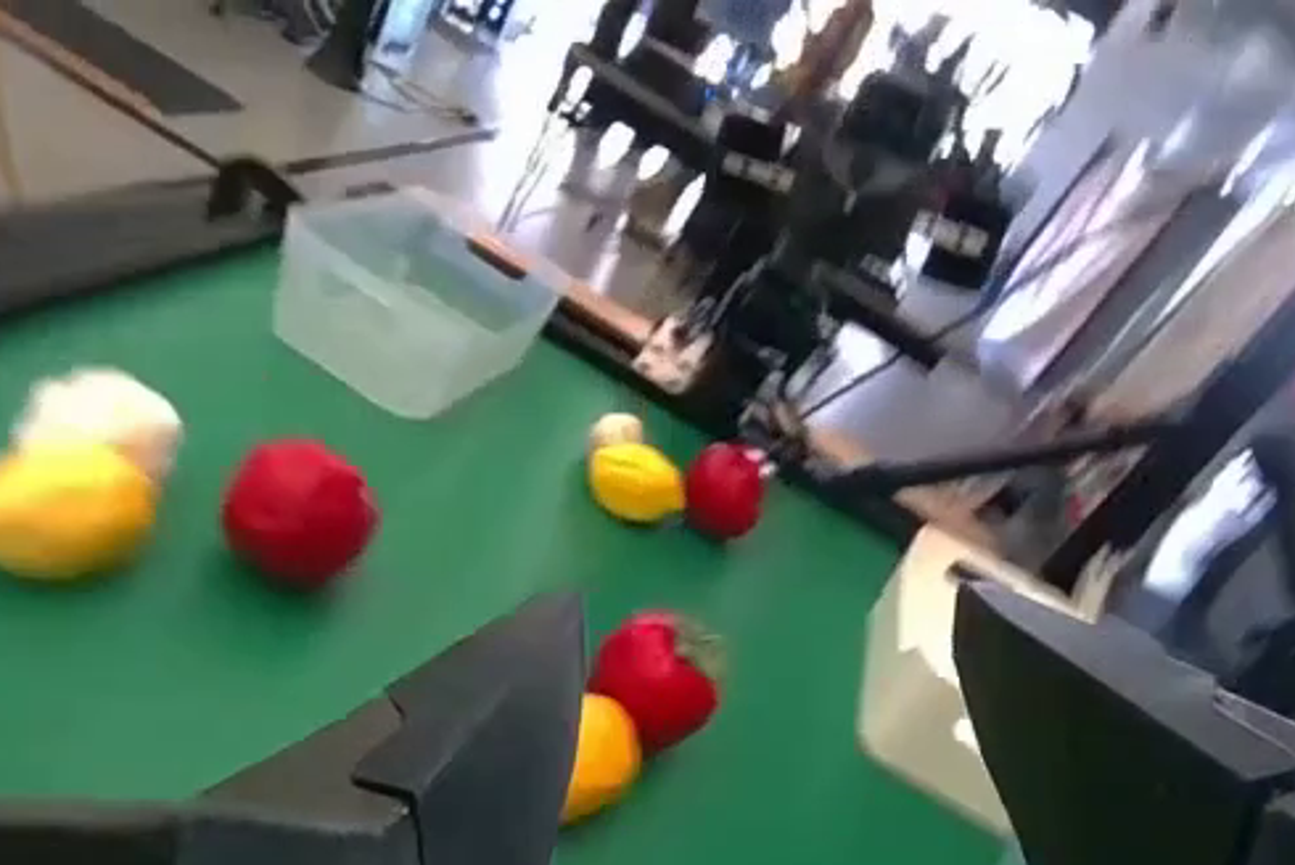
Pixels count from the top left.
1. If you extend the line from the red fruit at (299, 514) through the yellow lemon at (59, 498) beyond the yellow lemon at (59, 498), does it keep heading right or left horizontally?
Left.
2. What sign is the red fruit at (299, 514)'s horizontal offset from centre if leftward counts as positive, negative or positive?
Positive.
